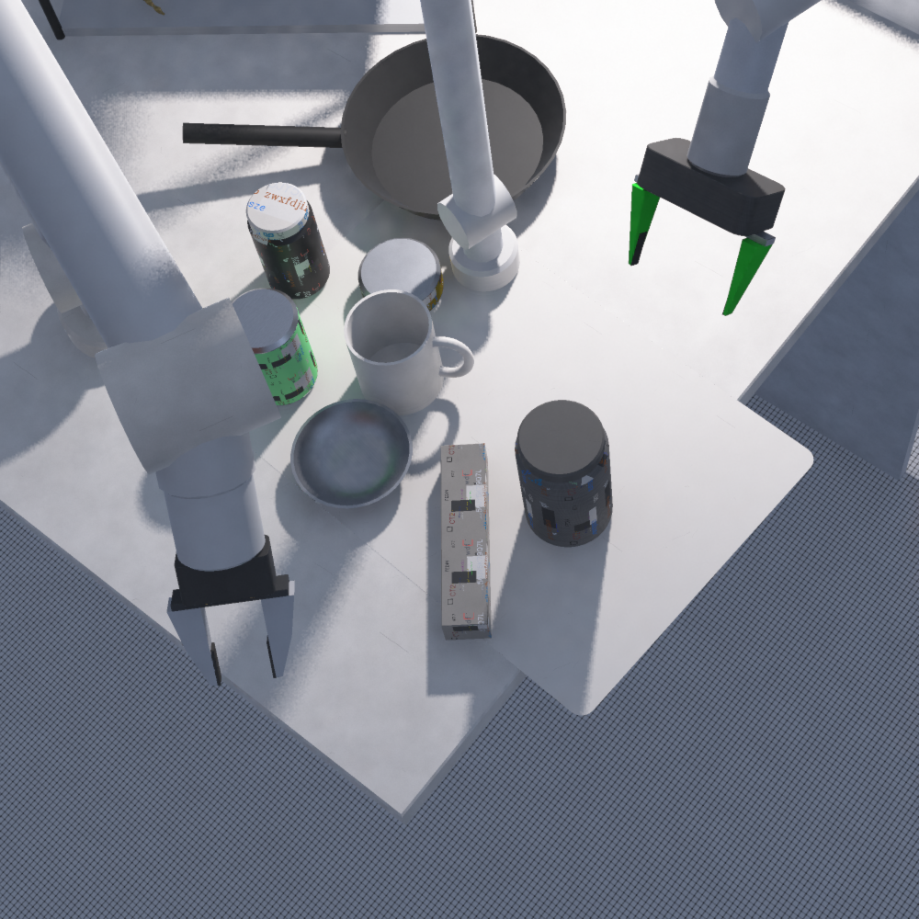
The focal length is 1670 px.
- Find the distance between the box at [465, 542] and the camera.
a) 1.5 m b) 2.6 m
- a
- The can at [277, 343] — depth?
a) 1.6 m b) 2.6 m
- a
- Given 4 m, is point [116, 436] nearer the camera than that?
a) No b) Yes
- b
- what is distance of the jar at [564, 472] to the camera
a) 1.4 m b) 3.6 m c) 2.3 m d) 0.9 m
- a
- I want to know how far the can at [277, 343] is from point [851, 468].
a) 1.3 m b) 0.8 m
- a
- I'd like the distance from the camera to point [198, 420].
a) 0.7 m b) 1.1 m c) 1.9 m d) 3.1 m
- b
